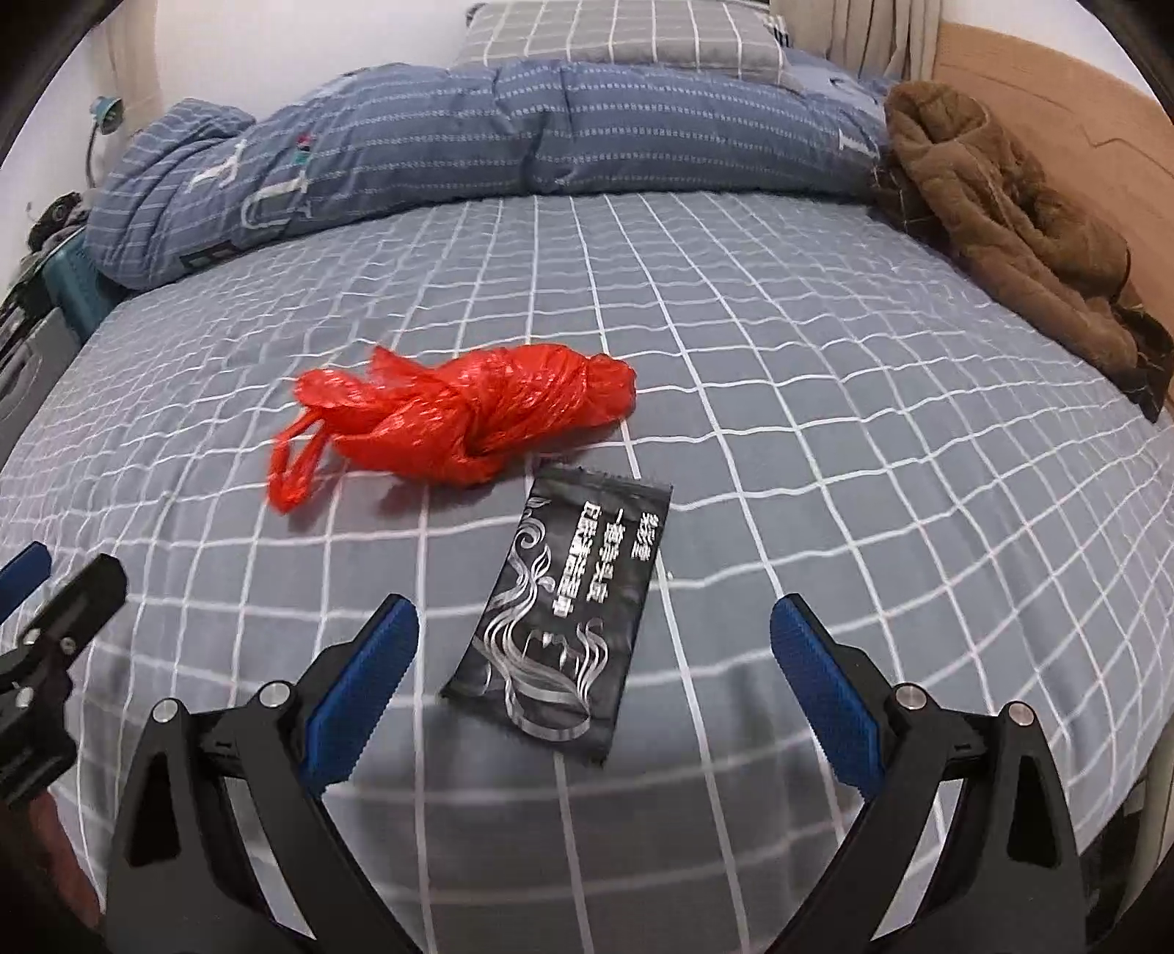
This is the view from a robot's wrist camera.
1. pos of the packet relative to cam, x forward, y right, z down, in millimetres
154, -18, 65
